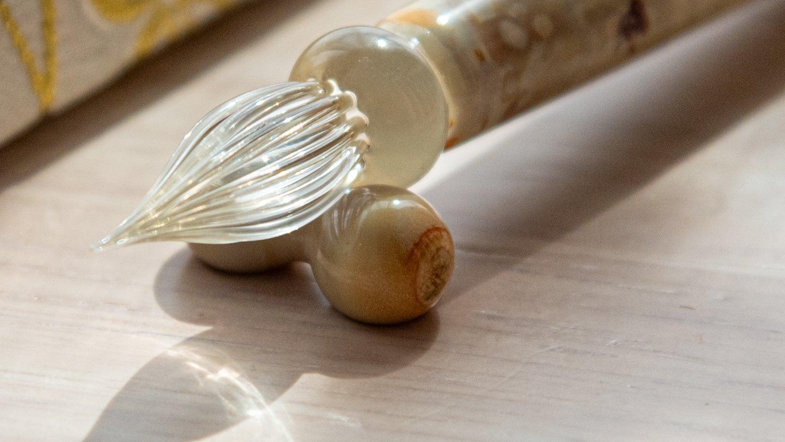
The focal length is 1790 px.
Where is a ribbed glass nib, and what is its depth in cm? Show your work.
Location: (254, 167)
Opposite edges: (98, 248), (361, 114)
Size in the image = √((361 - 98)² + (248 - 114)²) = 295 px
Physical size ≈ 2.2 cm
Depth = focal length · physical size / size in the image = 1790 · 2.2 / 295 = 13.3 cm
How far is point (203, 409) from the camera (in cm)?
13.0
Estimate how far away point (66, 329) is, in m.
0.138
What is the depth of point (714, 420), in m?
0.129
